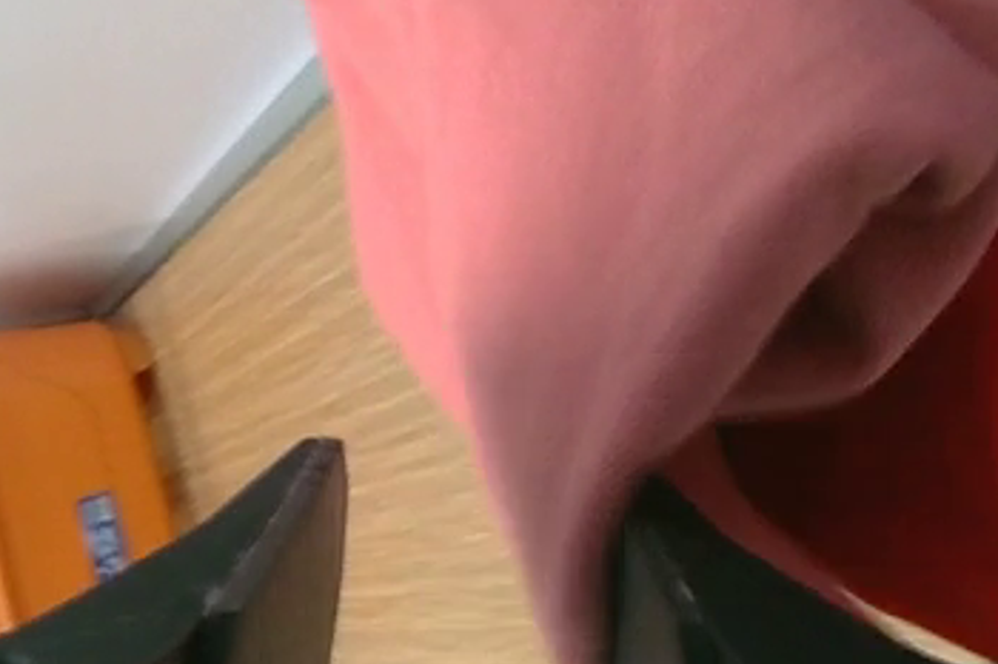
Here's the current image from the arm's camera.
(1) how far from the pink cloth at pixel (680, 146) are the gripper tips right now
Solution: ~5.0 centimetres
